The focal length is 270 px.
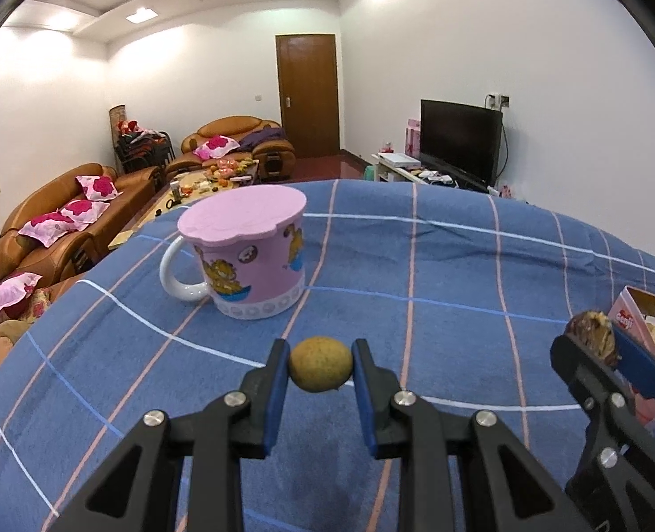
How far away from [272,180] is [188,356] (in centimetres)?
307.3

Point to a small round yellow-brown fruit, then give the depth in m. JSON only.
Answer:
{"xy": [321, 370], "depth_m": 0.098}

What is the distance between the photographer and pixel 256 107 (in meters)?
3.411

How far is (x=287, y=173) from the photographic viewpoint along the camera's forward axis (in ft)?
9.946

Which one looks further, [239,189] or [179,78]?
[179,78]

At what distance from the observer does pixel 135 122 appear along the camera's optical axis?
107.57 inches

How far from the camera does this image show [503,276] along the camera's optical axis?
224mm

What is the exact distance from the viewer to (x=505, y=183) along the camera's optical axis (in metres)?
1.284

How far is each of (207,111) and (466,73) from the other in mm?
3413

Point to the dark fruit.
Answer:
[591,335]

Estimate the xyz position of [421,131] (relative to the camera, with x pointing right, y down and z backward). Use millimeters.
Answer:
(703, -1011, -1769)

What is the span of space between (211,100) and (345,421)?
13.994 ft

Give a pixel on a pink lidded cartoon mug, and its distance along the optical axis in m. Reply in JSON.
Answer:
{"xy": [248, 260], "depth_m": 0.175}

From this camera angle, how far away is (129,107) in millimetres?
2743

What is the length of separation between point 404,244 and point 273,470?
22.1 cm

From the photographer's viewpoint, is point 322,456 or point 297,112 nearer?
point 322,456

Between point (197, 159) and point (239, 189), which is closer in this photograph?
point (239, 189)

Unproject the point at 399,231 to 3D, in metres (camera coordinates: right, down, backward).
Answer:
(0.071, -0.034, -0.262)

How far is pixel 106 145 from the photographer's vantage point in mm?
2687

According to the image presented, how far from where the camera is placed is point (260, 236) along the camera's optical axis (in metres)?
0.162
